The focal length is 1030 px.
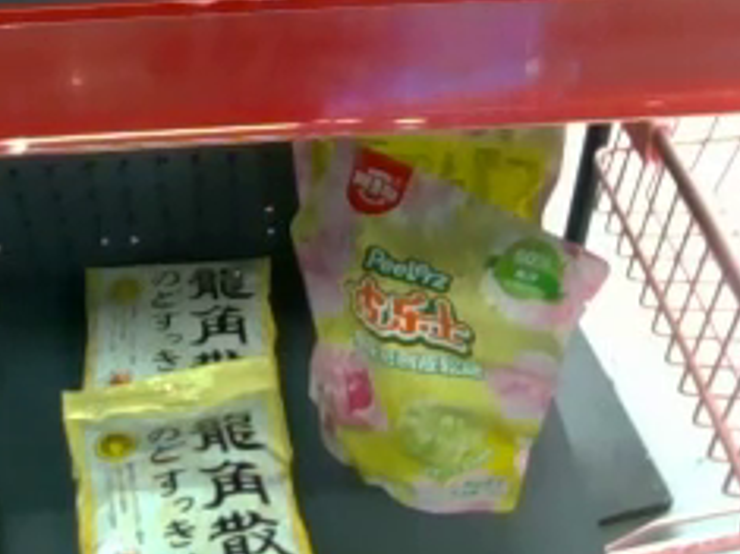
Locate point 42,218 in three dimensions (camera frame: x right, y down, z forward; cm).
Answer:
(-23.4, -4.1, 71.8)

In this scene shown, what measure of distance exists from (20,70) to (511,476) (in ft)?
1.435

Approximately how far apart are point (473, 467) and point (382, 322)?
0.351ft

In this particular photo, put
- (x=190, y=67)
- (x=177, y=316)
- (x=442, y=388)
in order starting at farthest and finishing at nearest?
1. (x=177, y=316)
2. (x=442, y=388)
3. (x=190, y=67)

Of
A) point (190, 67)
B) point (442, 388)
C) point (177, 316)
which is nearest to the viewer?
point (190, 67)

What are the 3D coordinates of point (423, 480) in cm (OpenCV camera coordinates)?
(3.1, 12.1, 62.8)

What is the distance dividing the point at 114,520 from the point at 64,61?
1.303 feet

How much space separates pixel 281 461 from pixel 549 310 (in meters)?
0.208

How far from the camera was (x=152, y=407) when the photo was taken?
660 millimetres

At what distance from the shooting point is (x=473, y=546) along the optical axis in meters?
0.629

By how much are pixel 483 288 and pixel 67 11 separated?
32.7cm

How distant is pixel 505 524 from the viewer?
640 mm

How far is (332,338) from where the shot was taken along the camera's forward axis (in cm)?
61.7

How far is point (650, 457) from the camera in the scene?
122.9cm

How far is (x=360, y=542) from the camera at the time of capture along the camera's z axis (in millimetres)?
626

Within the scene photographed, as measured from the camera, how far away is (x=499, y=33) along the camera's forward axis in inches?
10.95

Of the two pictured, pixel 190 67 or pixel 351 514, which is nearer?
pixel 190 67

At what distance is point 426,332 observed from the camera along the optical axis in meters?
0.570

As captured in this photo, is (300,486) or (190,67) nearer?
(190,67)

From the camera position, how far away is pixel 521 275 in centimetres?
54.4

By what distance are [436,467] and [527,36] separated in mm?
382

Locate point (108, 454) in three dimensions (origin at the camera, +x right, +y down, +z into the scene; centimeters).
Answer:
(-16.1, 10.9, 63.0)

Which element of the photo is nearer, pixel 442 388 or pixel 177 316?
pixel 442 388
